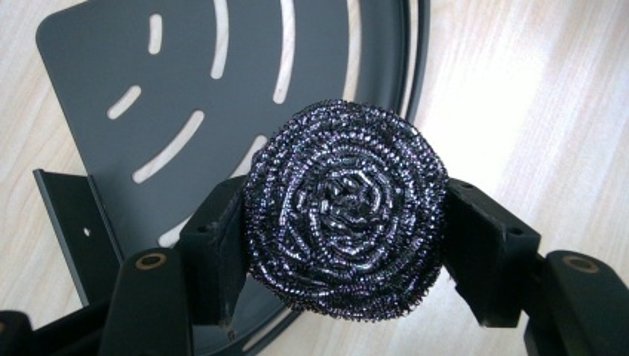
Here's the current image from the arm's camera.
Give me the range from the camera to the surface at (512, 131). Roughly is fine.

~20 cm

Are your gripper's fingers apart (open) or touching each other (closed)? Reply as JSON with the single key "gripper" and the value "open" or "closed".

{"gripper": "open"}

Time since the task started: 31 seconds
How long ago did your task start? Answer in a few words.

31 seconds ago

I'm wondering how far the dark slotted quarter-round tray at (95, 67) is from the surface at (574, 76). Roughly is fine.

~29 cm

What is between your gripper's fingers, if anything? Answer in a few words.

A round metal scourer

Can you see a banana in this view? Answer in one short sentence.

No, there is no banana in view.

